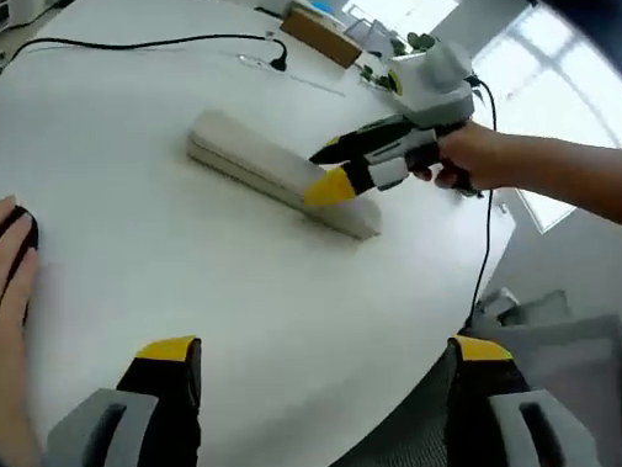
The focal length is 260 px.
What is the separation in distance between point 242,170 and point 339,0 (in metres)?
4.820

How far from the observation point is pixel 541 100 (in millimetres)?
1428

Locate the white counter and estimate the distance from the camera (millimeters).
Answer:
(196, 255), 191 millimeters

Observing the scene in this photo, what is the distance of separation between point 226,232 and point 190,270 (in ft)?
0.161

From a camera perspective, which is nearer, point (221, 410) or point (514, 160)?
point (221, 410)

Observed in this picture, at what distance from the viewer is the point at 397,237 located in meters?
0.364

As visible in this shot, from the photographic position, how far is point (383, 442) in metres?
0.190

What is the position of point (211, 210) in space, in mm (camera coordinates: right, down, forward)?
(-89, -20, 219)

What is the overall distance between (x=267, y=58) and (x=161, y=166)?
0.422m

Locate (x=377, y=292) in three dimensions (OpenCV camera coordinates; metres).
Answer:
(0.073, 0.066, 0.279)

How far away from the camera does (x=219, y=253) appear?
20.3 cm

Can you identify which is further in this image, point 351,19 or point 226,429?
point 351,19

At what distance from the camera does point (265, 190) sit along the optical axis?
0.260m

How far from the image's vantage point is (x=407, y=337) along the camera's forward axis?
0.265m

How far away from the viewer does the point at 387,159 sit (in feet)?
0.713

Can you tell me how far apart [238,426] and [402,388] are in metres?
0.168

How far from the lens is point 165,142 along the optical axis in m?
0.225

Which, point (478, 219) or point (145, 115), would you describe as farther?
point (478, 219)
